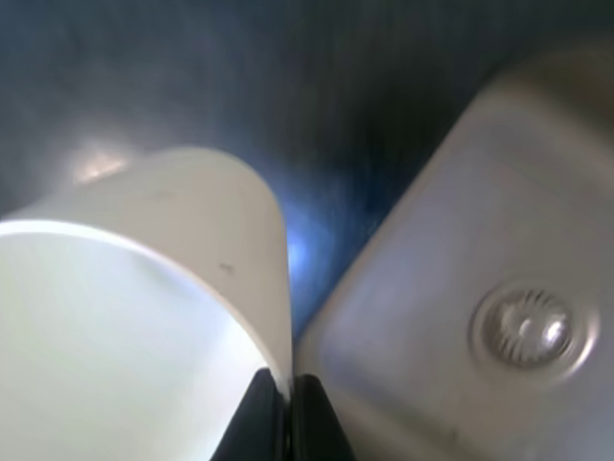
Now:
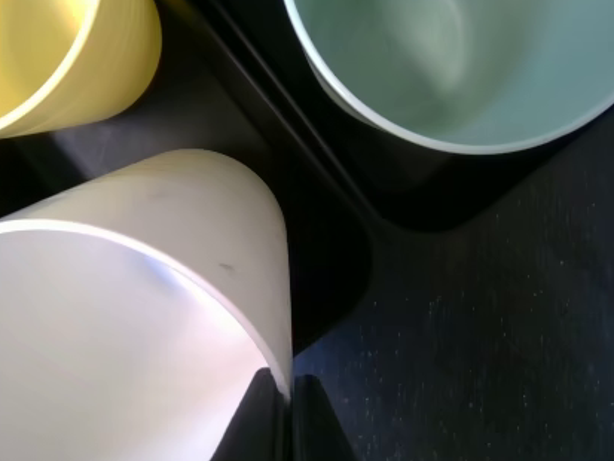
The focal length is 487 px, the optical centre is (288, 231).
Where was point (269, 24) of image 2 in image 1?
out of view
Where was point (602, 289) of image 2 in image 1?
out of view
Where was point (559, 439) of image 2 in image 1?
out of view
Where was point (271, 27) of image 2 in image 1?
out of view
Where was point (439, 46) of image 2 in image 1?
out of view
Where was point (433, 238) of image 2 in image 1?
out of view
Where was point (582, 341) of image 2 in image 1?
out of view
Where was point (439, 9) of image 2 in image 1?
out of view
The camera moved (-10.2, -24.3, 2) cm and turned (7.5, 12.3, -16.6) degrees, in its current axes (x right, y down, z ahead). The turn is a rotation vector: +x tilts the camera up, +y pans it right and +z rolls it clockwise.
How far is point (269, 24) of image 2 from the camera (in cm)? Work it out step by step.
In image 1: out of view, so can't triangulate
Estimated depth ≈ 16.2 cm
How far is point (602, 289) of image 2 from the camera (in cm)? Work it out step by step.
In image 1: out of view, so can't triangulate
Estimated depth ≈ 18.0 cm
